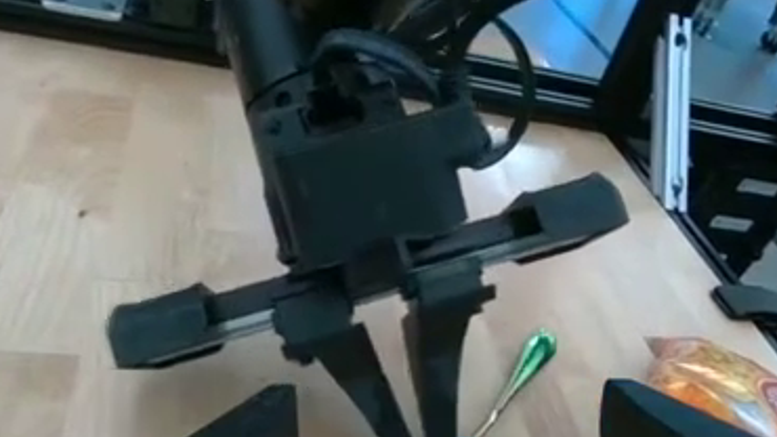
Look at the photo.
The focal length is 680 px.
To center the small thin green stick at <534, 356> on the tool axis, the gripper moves 2 inches right and 4 inches down.
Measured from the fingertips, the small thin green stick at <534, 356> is 9 inches away.
